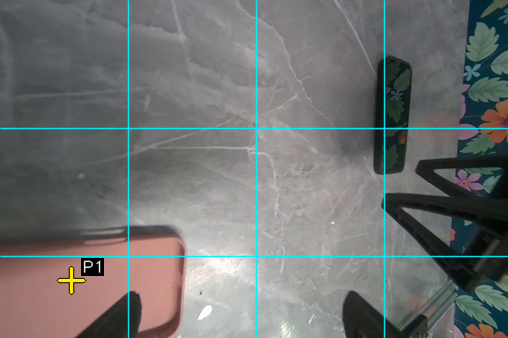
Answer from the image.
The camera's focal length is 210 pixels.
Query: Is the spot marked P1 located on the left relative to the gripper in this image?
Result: Yes.
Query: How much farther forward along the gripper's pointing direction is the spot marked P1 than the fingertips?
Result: 3.0cm ahead.
